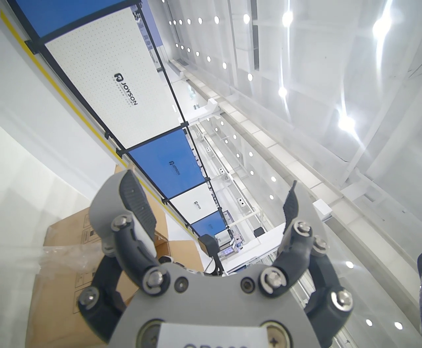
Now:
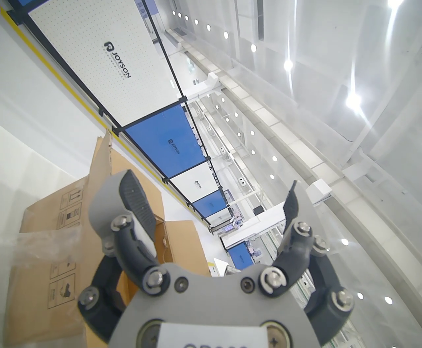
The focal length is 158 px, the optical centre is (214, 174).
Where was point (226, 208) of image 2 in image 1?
[225, 230]
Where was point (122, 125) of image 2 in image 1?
[126, 147]
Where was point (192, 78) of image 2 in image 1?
[193, 103]
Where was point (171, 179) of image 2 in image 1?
[171, 200]
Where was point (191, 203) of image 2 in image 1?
[190, 224]
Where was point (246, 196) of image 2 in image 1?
[245, 217]
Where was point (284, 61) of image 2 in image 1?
[278, 88]
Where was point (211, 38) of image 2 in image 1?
[211, 68]
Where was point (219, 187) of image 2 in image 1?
[219, 208]
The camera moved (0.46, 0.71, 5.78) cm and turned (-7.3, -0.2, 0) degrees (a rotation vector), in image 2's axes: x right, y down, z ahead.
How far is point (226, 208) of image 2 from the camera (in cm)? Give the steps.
Same point in image 1: (225, 230)
Lens distortion: small
Without the rotation = (225, 230) rotated by (7.3, 0.2, 0) degrees = (225, 208)
Disparity in x = 225 - 226 = -1 px, too small to triangulate
Depth ≈ 565.5 cm
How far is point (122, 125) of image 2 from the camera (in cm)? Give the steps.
Same point in image 1: (126, 147)
Lens distortion: small
Without the rotation = (126, 147) rotated by (7.3, 0.2, 0) degrees = (124, 126)
Disparity in x = 124 - 122 = 2 px, too small to triangulate
Depth ≈ 235.1 cm
